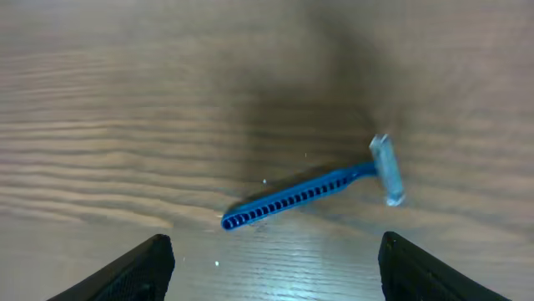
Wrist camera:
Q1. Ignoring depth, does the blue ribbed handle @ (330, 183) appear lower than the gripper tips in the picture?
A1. No.

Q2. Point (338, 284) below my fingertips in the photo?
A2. Yes.

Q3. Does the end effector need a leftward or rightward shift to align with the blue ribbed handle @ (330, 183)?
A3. Right, no doubt.

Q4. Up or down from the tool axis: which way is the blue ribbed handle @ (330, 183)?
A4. Shift down.

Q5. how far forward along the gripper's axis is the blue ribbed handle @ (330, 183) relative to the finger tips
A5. About 7.4 centimeters, forward only.

